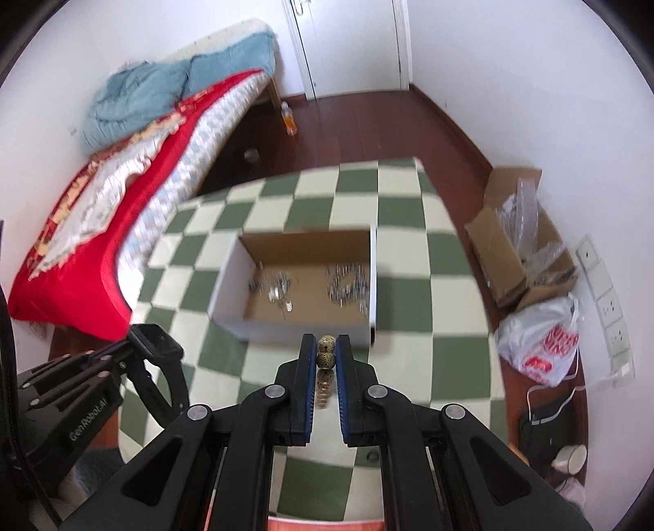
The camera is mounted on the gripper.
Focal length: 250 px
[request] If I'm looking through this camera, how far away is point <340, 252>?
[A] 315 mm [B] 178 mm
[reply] A
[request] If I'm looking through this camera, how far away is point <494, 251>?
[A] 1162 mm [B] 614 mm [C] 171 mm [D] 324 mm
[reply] B
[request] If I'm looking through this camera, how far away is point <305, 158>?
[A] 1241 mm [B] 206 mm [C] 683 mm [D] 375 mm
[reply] A
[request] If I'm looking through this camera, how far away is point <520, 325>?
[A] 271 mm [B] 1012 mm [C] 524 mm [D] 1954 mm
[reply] C
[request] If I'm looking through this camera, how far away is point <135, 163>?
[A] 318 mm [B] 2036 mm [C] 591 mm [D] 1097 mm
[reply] C
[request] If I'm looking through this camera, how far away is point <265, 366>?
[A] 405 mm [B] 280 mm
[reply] B
